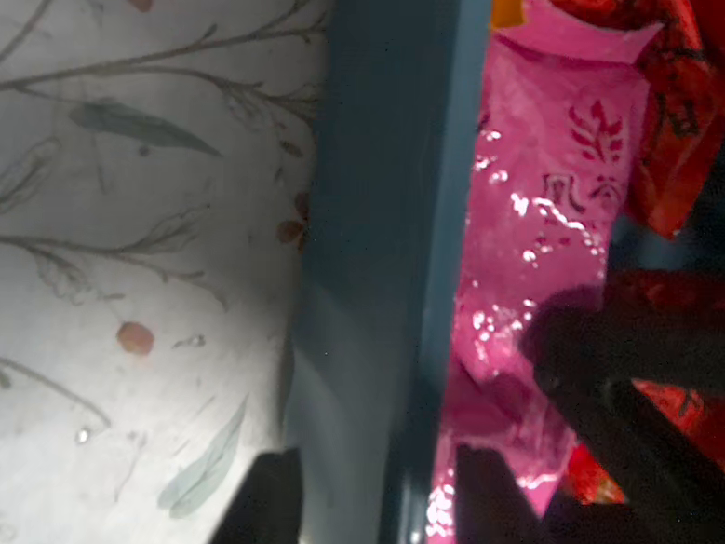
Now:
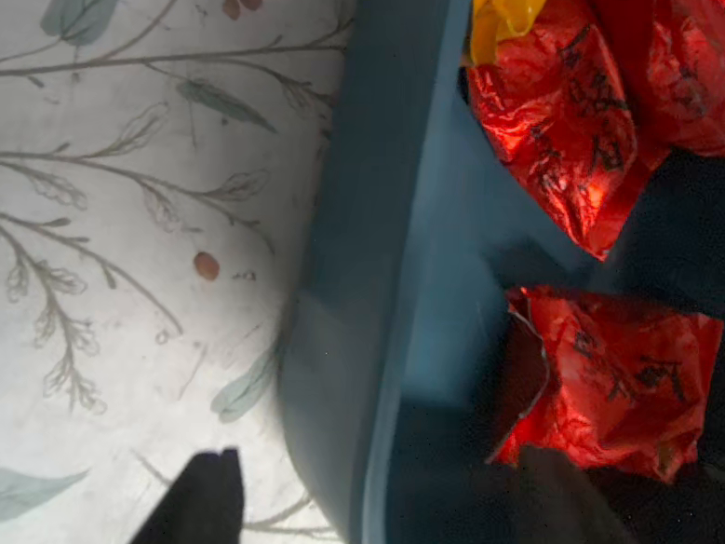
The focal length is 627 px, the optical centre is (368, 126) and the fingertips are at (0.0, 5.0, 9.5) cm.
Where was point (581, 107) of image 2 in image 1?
[641, 61]
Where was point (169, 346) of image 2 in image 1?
[94, 443]
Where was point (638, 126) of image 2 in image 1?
[720, 79]
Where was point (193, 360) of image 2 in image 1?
[128, 454]
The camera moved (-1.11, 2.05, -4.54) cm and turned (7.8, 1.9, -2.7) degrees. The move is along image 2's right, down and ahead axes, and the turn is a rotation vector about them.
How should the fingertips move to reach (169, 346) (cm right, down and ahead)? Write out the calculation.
Match in image 1: (94, 443)
Lens distortion: small
Without the rotation = (94, 443) rotated by (-7.8, -1.9, 2.7) degrees = (26, 550)
Shift in y = 550 − 346 = 204 px
Pixels from centre = 550 − 126 = 424 px
Depth = (focal length × move down − pixels from centre × move ahead) / shift = (627 × 2.05 − 424 × (-4.54)) / 204 = (1285.35 − (-1924.96)) / 204 = 3210.31 / 204 = 15.7 cm
Right of the camera ≈ -5.0 cm
Down from the camera ≈ 5.1 cm
From the fingertips = (right, down, depth) − fingertips = (-5.0, 5.1, 15.7) − (0.0, 5.0, 9.5) = (-5.0, 0.1, 6.2) cm
If I closed now, would that point be between the fingertips? no
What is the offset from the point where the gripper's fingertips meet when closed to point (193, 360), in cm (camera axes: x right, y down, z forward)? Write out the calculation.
Match in image 1: (128, 454)
Lens distortion: small
Without the rotation = (128, 454) rotated by (-7.8, -1.9, 2.7) degrees = (63, 564)
Shift in y = 564 − 360 = 204 px
Pixels from centre = 564 − 126 = 438 px
Depth = (focal length × move down − pixels from centre × move ahead) / shift = (627 × 2.05 − 438 × (-4.54)) / 204 = (1285.35 − (-1988.52)) / 204 = 3273.87 / 204 = 16.0 cm
Right of the camera ≈ -4.5 cm
Down from the camera ≈ 5.6 cm
From the fingertips = (right, down, depth) − fingertips = (-4.5, 5.6, 16.0) − (0.0, 5.0, 9.5) = (-4.5, 0.6, 6.5) cm
If I closed now, would that point be between the fingertips? no
